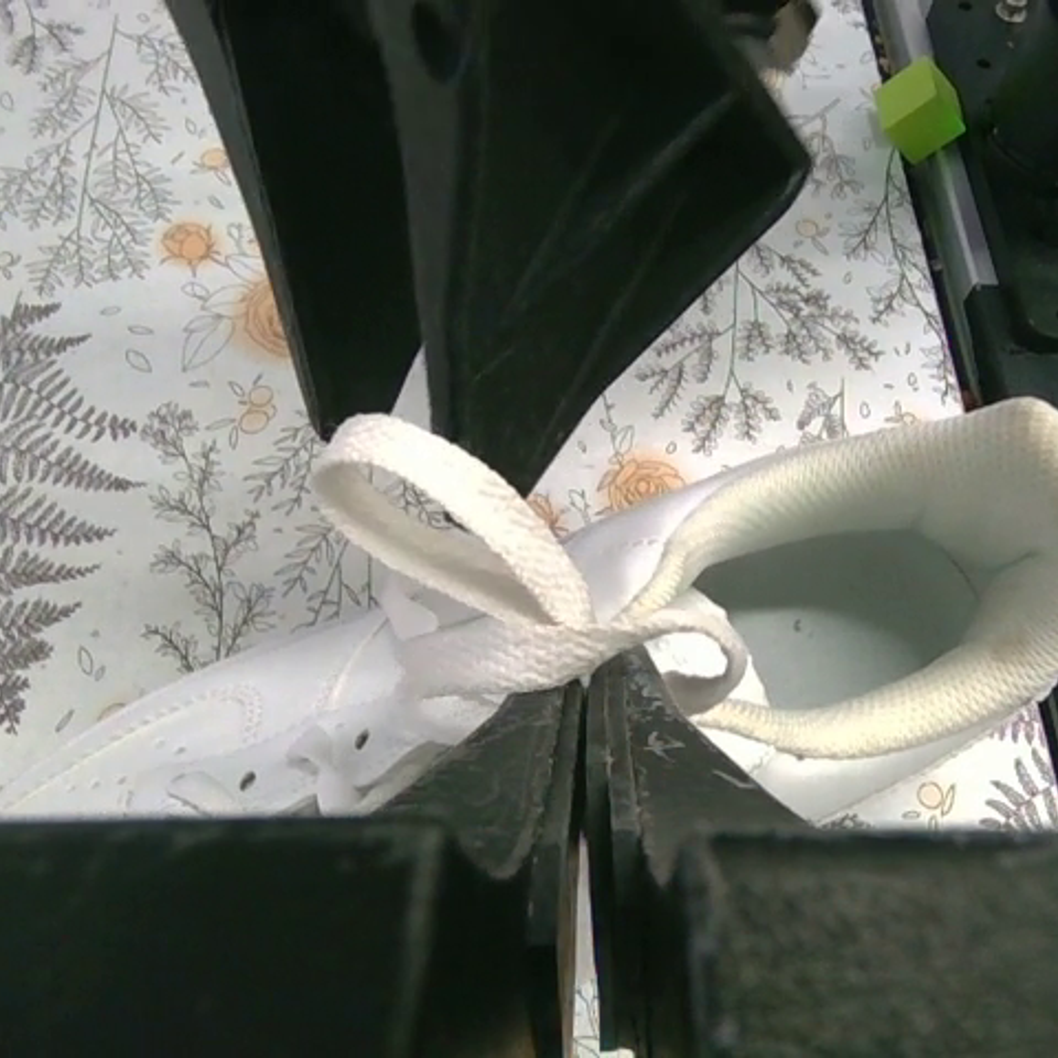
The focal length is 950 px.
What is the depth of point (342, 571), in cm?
29.3
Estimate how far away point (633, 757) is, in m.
0.092
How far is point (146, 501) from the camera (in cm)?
30.1
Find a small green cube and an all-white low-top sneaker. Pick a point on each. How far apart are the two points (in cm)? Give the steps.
Small green cube: at (915, 100), depth ≈ 38.3 cm
All-white low-top sneaker: at (865, 589), depth ≈ 28.1 cm
Gap across the image ≈ 19.9 cm
Depth gap = 38.3 - 28.1 = 10.2 cm
Distance = sqrt(gap across the image^2 + depth gap^2) = sqrt(19.9^2 + 10.2^2) = 22.4 cm
